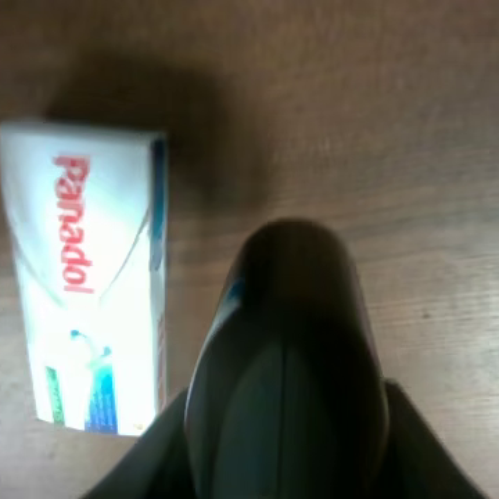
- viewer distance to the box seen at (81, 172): 144 millimeters
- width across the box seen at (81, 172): 51 millimeters
